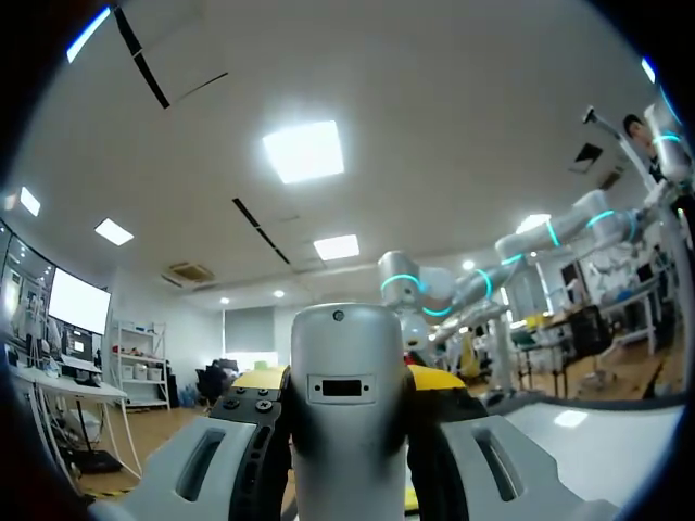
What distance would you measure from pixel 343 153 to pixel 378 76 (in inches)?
31.60

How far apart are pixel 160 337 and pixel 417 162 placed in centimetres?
522.1

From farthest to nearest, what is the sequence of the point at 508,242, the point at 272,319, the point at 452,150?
the point at 272,319 > the point at 452,150 > the point at 508,242

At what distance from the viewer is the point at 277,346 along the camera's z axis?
15.440 feet

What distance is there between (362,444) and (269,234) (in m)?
3.055

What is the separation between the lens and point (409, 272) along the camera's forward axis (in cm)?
57.9

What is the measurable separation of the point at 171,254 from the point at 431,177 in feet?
12.487

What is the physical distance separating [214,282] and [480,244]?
525.0cm

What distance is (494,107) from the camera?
138.4 cm

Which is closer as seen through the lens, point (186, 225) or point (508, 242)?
point (508, 242)

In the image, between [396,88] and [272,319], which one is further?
[272,319]

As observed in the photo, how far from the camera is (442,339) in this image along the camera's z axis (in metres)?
1.487

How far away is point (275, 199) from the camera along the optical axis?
2.281m

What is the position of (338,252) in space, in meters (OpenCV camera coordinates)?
(-0.228, -0.253, 3.576)

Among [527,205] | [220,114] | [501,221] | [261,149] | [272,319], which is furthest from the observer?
[272,319]

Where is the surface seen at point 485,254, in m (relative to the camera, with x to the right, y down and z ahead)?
(2.804, -0.297, 4.279)

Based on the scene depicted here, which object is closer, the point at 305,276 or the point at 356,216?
the point at 356,216

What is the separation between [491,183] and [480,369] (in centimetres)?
317.0

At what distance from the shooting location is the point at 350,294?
5149mm

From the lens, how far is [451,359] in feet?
13.907

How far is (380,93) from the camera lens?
1.353 meters

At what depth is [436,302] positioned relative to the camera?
584 millimetres

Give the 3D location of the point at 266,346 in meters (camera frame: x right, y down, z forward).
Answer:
(-1.934, 1.755, 4.703)
